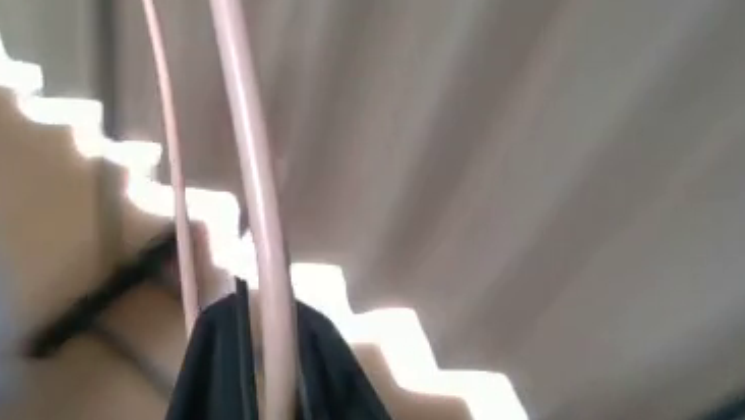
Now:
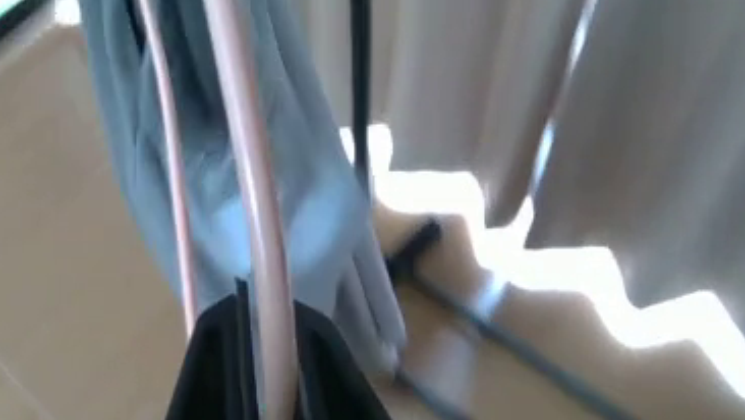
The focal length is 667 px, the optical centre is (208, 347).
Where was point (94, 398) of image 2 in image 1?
out of view
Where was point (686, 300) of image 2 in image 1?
[380, 308]
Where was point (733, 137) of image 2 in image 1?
[404, 168]
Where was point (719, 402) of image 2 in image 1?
[399, 394]
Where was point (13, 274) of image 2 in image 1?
out of view
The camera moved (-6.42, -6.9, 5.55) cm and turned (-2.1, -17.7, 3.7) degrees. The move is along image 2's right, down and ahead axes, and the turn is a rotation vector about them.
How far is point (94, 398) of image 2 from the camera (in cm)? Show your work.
In image 1: out of view, so can't triangulate
Depth by eye ≈ 119.3 cm
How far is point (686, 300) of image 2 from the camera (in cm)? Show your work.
In image 1: (380, 308)
Lens distortion: too large to triangulate
Depth by eye ≈ 95.2 cm
